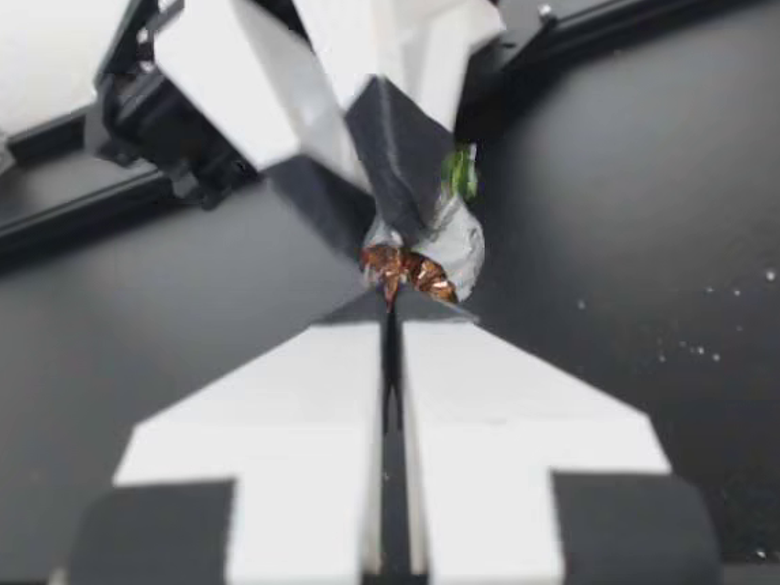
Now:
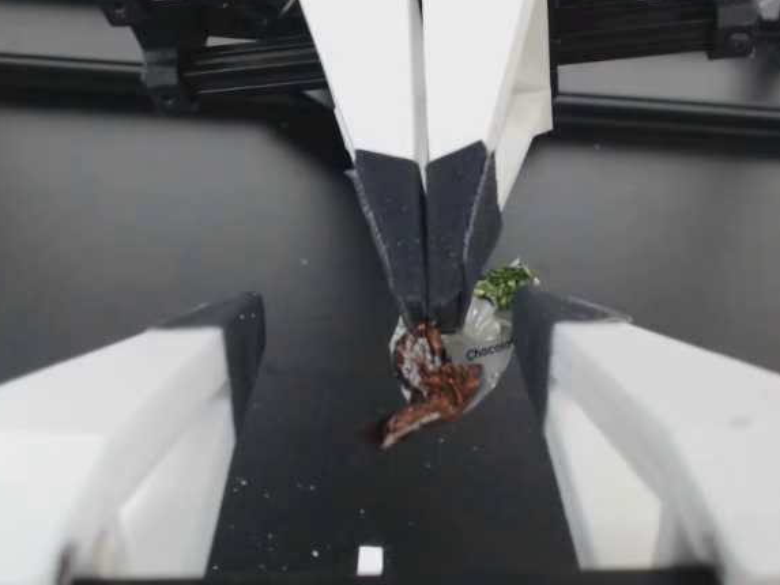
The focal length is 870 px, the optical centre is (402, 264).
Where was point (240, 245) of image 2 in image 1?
[322, 275]
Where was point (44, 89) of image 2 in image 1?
[122, 213]
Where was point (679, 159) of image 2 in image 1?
[700, 28]
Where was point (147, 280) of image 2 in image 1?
[255, 337]
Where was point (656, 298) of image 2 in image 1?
[715, 166]
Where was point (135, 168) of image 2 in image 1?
[216, 246]
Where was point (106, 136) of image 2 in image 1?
[184, 230]
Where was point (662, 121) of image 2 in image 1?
[672, 0]
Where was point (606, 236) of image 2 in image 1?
[650, 129]
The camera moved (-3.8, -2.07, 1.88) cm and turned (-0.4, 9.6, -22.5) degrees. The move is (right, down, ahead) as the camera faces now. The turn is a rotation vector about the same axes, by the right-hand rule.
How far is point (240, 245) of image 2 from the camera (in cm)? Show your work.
Match in image 1: (322, 275)
Lens distortion: small
With the camera's turn undone = (322, 275) rotated by (0.4, -9.6, 22.5) degrees = (178, 208)
Disparity in x = 178 − 240 = -62 px
Pixels from centre = 178 − 402 = -224 px
Depth = (focal length × move right − pixels from centre × move ahead) / disparity = (870 × (-3.8) − (-224) × 1.88) / (-62) = (-3306 − (-421.12)) / (-62) = -2884.88 / (-62) = 46.5 cm
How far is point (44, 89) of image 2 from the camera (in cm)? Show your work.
Match in image 1: (122, 213)
Lens distortion: small
With the camera's turn undone = (122, 213) rotated by (0.4, -9.6, 22.5) degrees = (0, 63)
Disparity in x = 0 − 44 = -44 px
Pixels from centre = 0 − 402 = -402 px
Depth = (focal length × move right − pixels from centre × move ahead) / disparity = (870 × (-3.8) − (-402) × 1.88) / (-44) = (-3306 − (-755.76)) / (-44) = -2550.24 / (-44) = 58.0 cm
